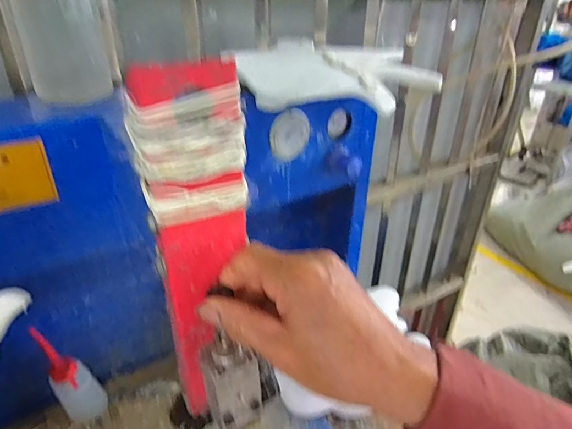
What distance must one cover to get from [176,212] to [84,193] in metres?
0.223

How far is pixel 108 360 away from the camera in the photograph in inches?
25.06

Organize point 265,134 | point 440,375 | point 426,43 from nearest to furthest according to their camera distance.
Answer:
point 440,375 → point 265,134 → point 426,43

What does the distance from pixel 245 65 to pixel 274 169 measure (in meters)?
0.129

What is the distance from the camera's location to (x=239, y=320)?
25.0 centimetres

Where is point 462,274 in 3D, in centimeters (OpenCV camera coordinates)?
(51.9, 17.7, 119.1)

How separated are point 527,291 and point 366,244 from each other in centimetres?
123.3

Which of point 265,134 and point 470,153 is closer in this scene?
point 265,134

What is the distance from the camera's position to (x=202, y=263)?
27.7 centimetres

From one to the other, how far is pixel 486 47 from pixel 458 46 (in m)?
0.081

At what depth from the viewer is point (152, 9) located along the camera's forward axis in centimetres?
59.9

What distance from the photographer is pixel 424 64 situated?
820 millimetres

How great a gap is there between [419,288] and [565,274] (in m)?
0.990

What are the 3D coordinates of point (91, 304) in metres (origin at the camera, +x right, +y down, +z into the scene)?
(-0.276, 0.128, 0.574)

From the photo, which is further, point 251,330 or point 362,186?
point 362,186

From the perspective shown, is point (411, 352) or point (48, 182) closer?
point (411, 352)

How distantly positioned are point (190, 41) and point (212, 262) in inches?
14.37

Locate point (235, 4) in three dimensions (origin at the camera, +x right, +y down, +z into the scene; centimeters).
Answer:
(-8.3, -34.6, 66.5)

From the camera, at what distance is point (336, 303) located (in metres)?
0.228

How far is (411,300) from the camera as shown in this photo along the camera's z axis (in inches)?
45.80

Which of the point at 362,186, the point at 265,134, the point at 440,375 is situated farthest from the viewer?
the point at 362,186

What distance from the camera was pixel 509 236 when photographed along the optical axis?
2.039 m

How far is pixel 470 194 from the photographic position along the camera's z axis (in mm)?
1044
